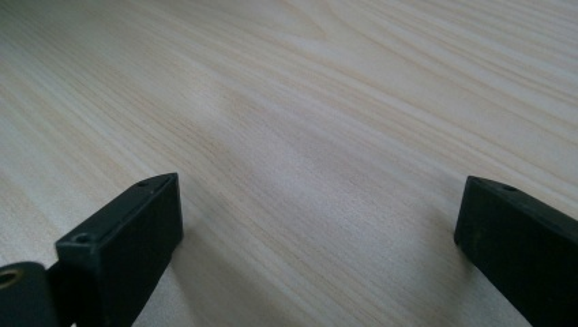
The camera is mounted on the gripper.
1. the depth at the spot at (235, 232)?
Approximately 9.9 cm.
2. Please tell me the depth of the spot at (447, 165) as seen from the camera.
The depth is 11.1 cm.
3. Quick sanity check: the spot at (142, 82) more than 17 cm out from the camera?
No.
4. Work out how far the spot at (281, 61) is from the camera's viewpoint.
Roughly 13.5 cm.
